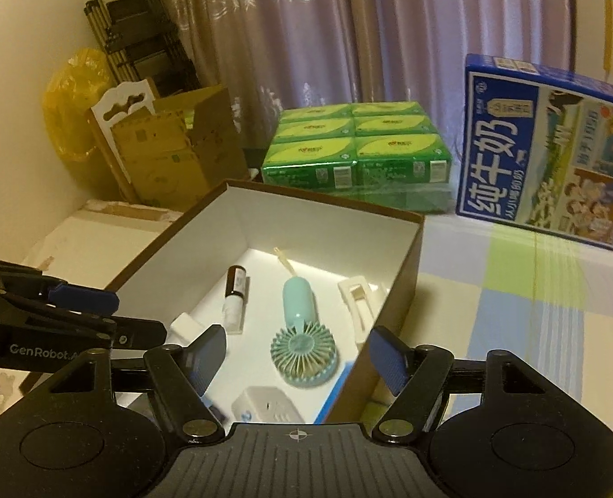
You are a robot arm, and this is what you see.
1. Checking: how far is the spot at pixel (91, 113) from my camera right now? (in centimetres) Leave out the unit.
100
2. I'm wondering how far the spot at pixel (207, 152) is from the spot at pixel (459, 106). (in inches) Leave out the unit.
40
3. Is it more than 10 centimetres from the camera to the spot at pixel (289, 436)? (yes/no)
no
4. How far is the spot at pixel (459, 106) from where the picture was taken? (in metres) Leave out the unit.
1.19
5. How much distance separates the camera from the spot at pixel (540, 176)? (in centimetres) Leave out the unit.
35
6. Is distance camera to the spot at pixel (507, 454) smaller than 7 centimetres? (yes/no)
yes
